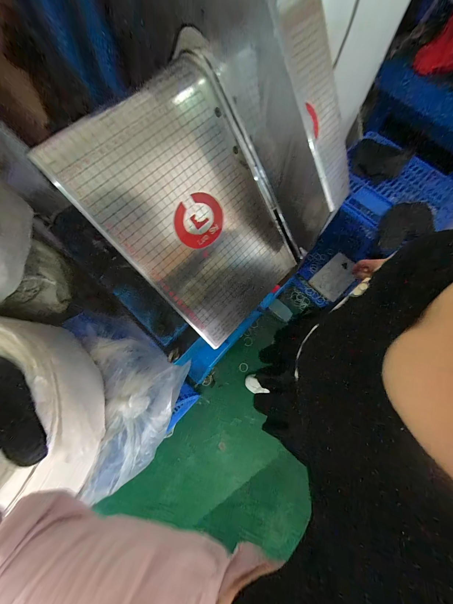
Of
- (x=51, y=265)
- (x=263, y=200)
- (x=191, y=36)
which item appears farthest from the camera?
(x=51, y=265)

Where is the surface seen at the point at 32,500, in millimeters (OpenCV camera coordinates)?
(-204, 208, 234)

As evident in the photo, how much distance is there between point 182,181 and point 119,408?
0.560 metres

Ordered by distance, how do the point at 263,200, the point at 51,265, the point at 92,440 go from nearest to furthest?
the point at 263,200, the point at 92,440, the point at 51,265

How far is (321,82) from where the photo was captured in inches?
14.46

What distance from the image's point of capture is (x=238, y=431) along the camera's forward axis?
1.139 meters

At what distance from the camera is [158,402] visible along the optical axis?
0.581 meters

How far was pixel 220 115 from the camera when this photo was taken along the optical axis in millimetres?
306

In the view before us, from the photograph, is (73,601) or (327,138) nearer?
(73,601)

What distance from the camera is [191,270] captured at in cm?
34.2

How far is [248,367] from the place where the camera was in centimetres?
123.1

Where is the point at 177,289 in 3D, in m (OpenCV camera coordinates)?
(-0.075, -0.019, 0.340)

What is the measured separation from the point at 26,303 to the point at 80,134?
0.540 metres

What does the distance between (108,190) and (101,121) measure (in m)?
0.070

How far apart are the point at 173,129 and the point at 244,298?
0.881 ft

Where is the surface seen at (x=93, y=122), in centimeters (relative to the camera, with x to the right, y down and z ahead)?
(-14.7, -19.9, 24.7)

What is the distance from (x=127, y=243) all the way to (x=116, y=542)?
1.042ft

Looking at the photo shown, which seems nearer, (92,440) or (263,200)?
(263,200)

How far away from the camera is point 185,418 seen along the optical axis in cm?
116.4

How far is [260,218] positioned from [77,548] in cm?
45.8

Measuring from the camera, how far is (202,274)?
0.354 metres

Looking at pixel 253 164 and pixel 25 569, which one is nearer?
pixel 25 569

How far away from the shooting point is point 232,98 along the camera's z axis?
0.305 metres
